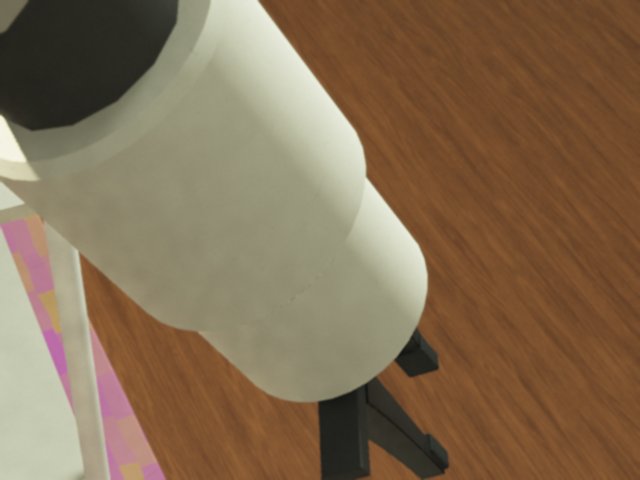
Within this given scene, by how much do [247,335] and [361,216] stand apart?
44mm

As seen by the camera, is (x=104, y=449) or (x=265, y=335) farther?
(x=104, y=449)

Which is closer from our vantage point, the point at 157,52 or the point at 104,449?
the point at 157,52

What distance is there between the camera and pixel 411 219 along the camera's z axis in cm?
248.2

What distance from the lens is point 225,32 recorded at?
0.314m

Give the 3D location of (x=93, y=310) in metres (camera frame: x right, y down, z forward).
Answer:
(-0.369, 0.115, 2.312)

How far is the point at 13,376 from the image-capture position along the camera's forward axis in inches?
38.30

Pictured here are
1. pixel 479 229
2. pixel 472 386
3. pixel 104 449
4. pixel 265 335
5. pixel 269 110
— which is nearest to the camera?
pixel 269 110

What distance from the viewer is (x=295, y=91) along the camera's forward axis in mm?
340

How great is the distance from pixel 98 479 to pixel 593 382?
1.431 m

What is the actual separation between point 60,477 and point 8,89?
639 millimetres

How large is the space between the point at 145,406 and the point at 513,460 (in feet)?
1.841

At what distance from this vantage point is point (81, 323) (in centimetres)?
80.7

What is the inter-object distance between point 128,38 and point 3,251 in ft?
2.565

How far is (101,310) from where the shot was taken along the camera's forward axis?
2312 mm

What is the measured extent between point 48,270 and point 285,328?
0.713m

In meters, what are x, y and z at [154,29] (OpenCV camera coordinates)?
(-0.036, -0.046, 0.312)

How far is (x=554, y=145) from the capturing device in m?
2.635

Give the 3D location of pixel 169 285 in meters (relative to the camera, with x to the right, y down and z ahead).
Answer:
(-0.037, 0.011, 0.348)

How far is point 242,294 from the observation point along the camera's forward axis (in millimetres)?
352

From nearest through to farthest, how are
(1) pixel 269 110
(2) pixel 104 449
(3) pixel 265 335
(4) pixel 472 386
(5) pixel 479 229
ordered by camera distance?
(1) pixel 269 110 < (3) pixel 265 335 < (2) pixel 104 449 < (4) pixel 472 386 < (5) pixel 479 229

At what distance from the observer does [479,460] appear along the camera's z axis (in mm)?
2103
